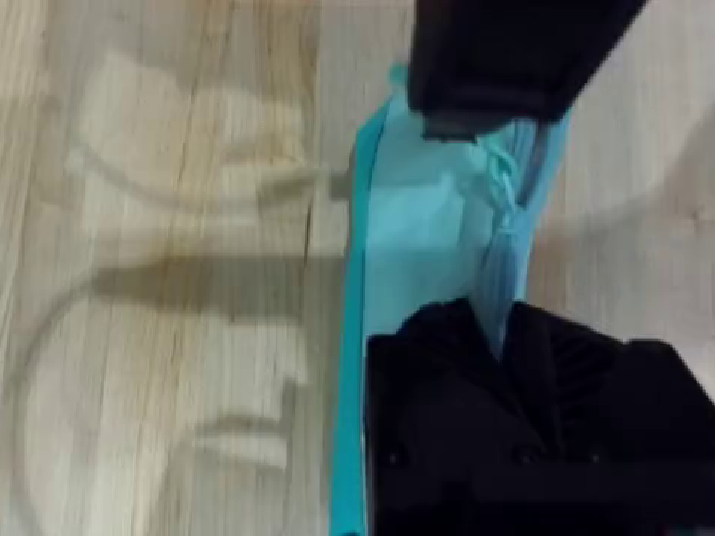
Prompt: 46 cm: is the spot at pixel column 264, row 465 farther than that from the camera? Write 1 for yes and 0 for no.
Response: 0

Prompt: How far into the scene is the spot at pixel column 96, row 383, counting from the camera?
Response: about 25.7 cm

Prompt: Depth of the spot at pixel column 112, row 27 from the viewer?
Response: about 27.9 cm

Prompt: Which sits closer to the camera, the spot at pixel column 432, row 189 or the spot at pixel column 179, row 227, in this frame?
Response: the spot at pixel column 432, row 189

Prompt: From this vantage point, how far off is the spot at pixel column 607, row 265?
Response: about 28.9 cm

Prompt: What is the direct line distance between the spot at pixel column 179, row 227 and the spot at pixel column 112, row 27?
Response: about 11.0 cm

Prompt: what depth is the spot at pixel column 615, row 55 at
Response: about 30.5 cm

